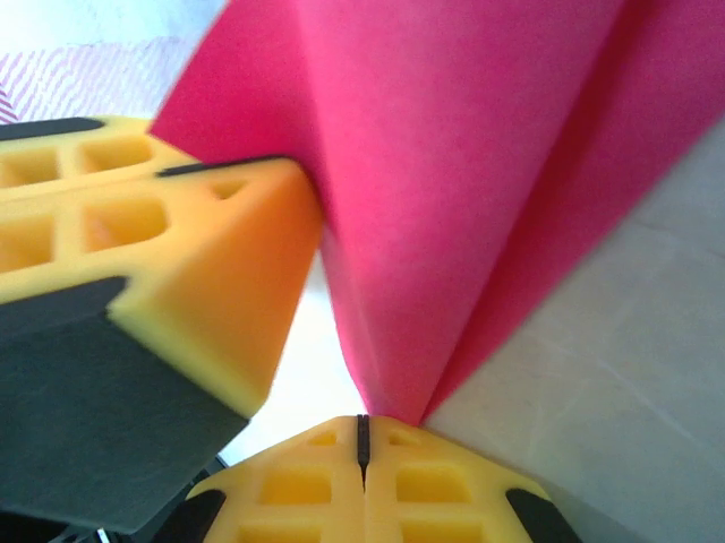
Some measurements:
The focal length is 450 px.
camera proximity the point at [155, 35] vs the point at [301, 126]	the point at [301, 126]
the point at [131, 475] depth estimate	3 inches
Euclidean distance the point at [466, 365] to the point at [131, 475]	2 inches
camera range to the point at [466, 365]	3 inches
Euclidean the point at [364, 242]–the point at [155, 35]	4 inches
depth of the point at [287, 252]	3 inches
